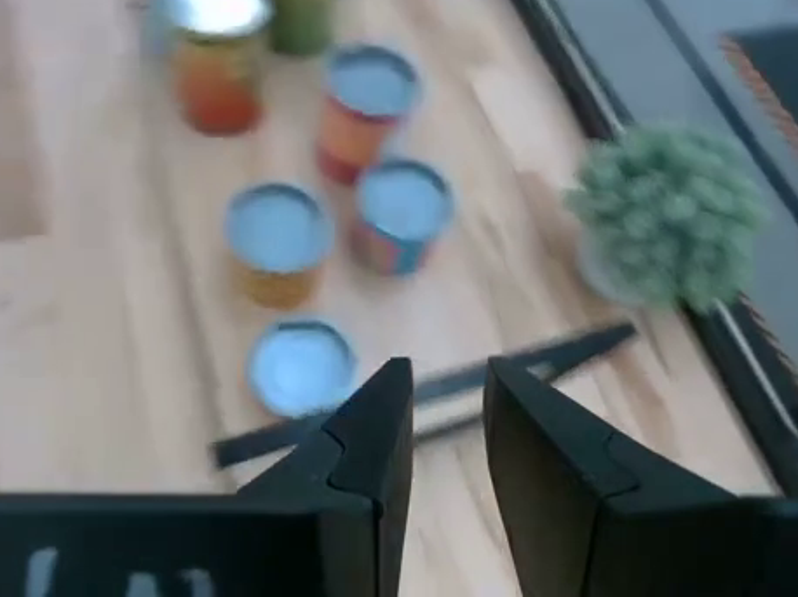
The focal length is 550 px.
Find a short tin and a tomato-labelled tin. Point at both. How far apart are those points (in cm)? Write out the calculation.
Short tin: pixel (304, 354), depth ≈ 34.8 cm
Tomato-labelled tin: pixel (373, 75), depth ≈ 37.8 cm
Gap across the image ≈ 19.2 cm
Depth gap = 37.8 − 34.8 = 3.0 cm
Total distance = √(gap across the image² + depth gap²) = √(19.2² + 3.0²) = 19.4 cm
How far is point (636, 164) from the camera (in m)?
0.409
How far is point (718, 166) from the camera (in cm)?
38.2
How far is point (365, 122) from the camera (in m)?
0.368
